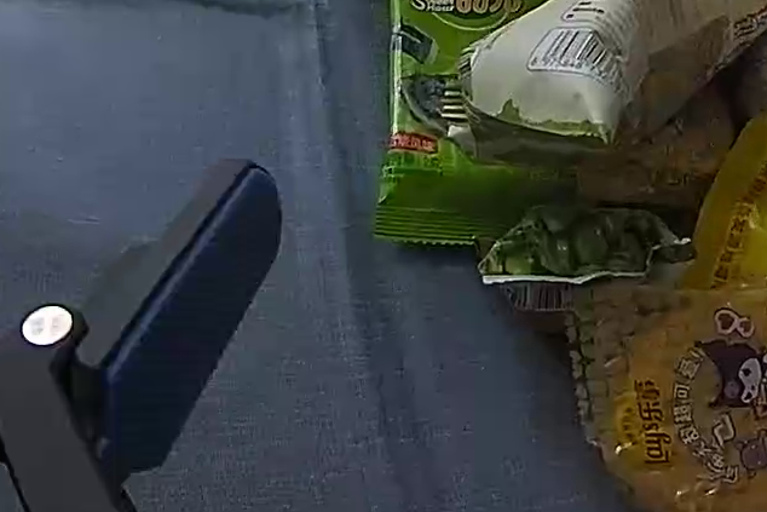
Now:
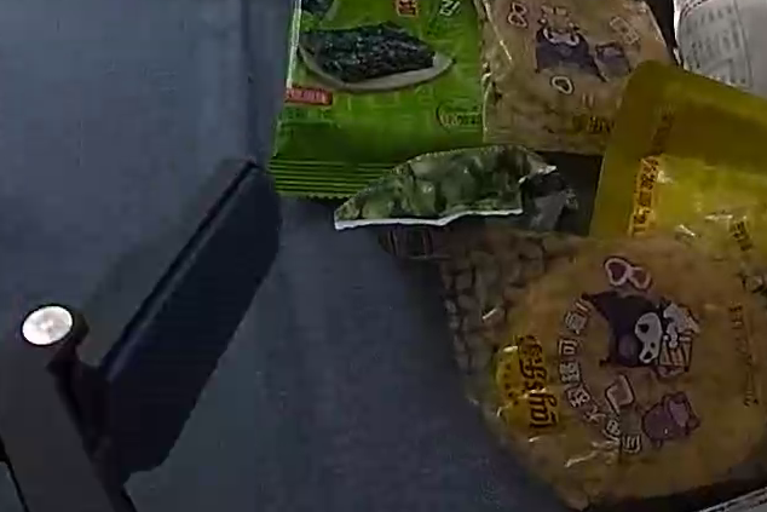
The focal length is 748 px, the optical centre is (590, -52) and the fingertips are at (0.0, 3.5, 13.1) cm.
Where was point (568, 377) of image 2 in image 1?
[681, 418]
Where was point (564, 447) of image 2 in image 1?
[674, 480]
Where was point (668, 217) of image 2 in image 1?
[756, 266]
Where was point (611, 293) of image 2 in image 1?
[720, 341]
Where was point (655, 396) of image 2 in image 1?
[752, 432]
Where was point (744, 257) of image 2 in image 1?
out of view
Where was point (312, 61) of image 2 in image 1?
[416, 106]
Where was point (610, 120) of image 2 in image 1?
[696, 175]
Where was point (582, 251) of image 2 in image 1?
[694, 302]
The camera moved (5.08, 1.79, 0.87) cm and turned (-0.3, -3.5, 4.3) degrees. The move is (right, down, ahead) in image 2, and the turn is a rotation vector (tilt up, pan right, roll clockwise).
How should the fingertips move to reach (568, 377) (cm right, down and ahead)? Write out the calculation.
In image 1: (681, 418)
Lens distortion: too large to triangulate
Depth by eye: about 16.6 cm
Right of the camera: about -0.5 cm
Down from the camera: about 10.8 cm
From the fingertips = (right, down, depth) - fingertips = (-0.5, 10.8, 16.6) - (0.0, 3.5, 13.1) = (-0.5, 7.3, 3.5) cm
Would closing now pinch that exact spot? no
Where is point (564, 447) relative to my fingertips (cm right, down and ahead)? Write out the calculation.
In image 1: (674, 480)
Lens distortion: too large to triangulate
Depth by eye: about 15.6 cm
Right of the camera: about -0.6 cm
Down from the camera: about 12.4 cm
From the fingertips = (right, down, depth) - fingertips = (-0.6, 12.4, 15.6) - (0.0, 3.5, 13.1) = (-0.6, 8.9, 2.5) cm
Would closing now pinch that exact spot? no
